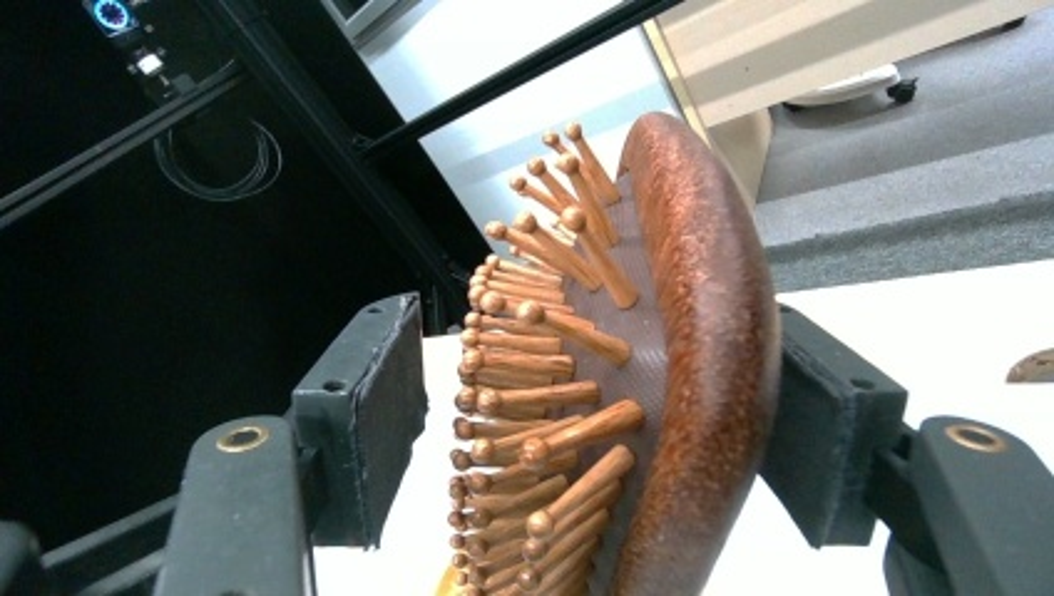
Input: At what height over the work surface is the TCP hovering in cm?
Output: 17.1 cm
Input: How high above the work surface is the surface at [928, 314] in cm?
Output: 0.0 cm
